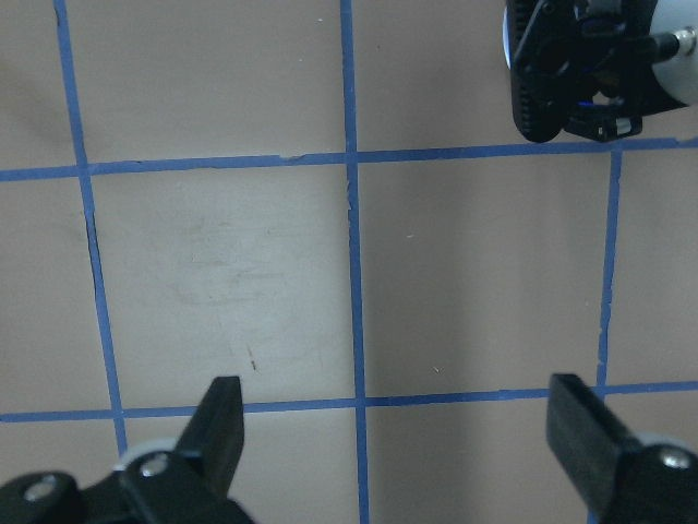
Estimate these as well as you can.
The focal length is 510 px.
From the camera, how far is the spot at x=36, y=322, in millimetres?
roughly 480 mm
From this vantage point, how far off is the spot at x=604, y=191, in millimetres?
roughly 465 mm
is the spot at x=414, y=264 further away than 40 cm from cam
yes
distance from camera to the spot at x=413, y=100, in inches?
roughly 17.5 in
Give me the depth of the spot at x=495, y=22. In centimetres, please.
roughly 43.1 cm
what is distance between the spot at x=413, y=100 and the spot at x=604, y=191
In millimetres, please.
roughly 193 mm
